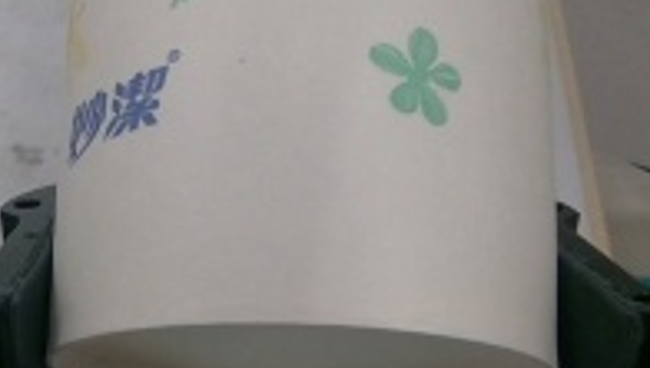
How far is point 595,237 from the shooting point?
225mm

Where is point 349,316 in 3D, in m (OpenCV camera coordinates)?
(0.002, 0.010, 0.055)

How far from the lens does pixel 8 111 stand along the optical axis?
0.195m

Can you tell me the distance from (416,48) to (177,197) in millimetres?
23

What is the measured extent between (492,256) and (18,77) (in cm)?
17.7

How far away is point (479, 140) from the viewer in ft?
0.209

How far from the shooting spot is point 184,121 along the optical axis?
0.191ft

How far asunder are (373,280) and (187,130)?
19 millimetres

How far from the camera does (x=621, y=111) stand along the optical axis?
1.174 m

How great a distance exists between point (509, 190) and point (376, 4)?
0.020 m

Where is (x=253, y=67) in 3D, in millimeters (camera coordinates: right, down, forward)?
(-6, -9, 58)

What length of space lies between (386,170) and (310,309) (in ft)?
0.041

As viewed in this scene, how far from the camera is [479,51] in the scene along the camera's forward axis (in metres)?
0.066

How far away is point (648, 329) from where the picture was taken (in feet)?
0.230

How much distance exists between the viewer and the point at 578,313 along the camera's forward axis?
0.076 m

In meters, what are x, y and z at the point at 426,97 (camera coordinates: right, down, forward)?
(0.008, -0.007, 0.061)

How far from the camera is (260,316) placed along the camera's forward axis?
54 millimetres
